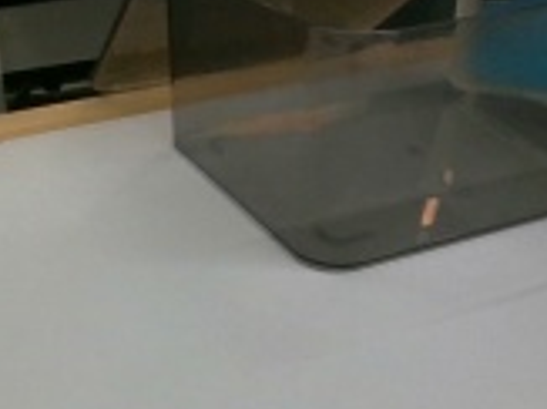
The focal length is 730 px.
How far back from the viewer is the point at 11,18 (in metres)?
1.71

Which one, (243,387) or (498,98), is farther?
(498,98)

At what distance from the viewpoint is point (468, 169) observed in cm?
31.7

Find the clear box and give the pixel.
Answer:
(360, 108)

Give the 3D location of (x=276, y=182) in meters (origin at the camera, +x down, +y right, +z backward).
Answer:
(-0.009, 0.000, -0.317)

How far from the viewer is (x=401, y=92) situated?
0.923 ft

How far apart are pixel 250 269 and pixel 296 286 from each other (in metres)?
0.02

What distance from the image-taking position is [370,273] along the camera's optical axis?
1.027 feet

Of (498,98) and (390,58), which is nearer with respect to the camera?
(390,58)

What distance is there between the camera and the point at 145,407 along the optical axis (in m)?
0.23

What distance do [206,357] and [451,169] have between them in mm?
127

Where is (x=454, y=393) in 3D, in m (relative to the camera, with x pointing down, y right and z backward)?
(0.063, 0.059, -0.251)

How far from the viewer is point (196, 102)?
373mm

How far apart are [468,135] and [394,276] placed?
0.203ft

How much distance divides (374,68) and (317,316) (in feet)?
0.30

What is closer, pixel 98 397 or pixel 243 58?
pixel 98 397

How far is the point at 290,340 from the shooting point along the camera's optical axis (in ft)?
0.89

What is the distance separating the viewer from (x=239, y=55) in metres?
0.32
